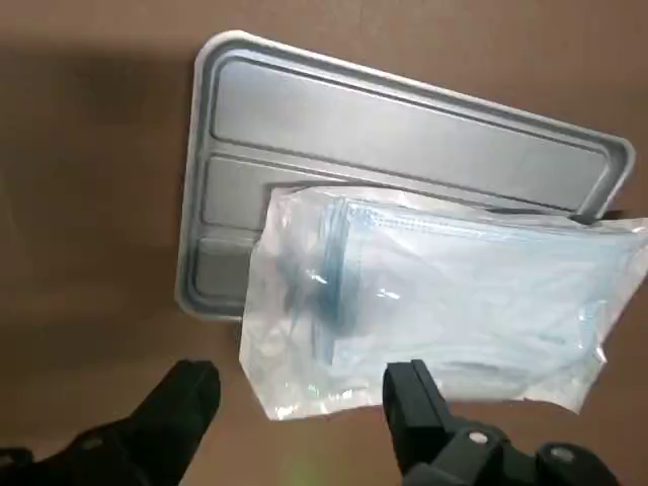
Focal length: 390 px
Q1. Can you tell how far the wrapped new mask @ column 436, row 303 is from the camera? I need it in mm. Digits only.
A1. 219

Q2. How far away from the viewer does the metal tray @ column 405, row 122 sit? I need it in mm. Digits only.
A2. 195

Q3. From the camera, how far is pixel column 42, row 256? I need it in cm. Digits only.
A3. 20.0

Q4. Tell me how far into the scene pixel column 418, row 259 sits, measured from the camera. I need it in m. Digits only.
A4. 0.208

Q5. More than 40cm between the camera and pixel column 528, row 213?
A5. No

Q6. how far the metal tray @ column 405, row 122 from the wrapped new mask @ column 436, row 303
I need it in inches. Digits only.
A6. 3.9

